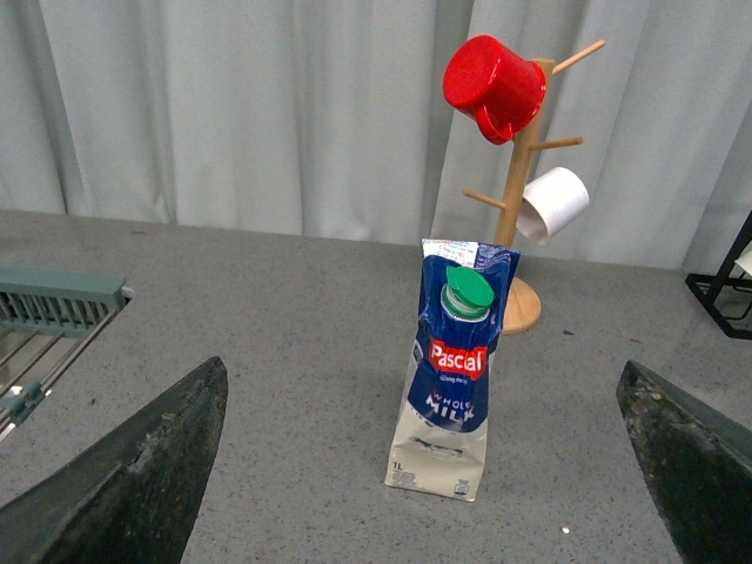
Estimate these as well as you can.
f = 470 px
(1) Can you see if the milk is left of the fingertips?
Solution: no
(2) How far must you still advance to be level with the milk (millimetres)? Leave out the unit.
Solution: 139
